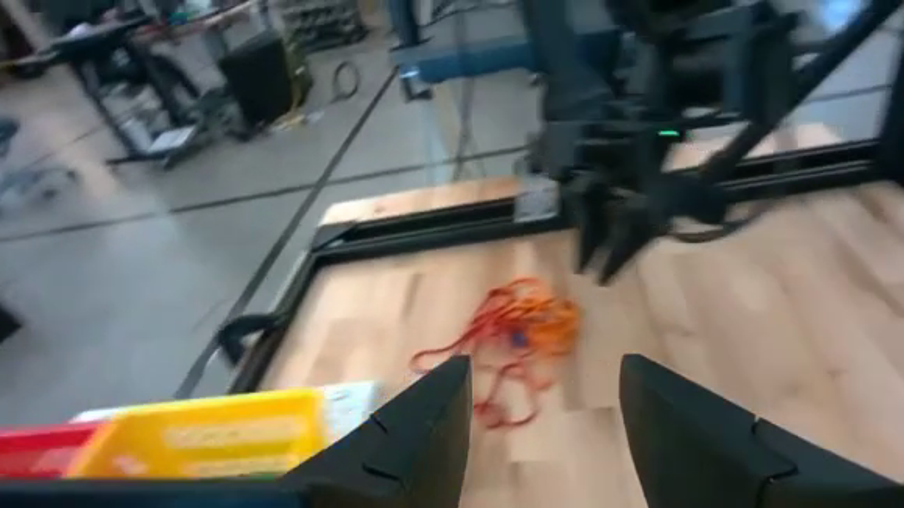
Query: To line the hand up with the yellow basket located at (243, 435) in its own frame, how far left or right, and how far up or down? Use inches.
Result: left by 5.3 in, then down by 3.8 in
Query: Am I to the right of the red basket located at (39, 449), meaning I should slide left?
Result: yes
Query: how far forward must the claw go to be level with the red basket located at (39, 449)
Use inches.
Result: around 4.3 in
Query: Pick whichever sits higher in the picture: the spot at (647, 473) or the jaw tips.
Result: the jaw tips
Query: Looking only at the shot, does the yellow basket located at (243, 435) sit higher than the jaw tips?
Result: no
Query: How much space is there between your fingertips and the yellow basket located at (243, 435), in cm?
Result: around 19.7 cm
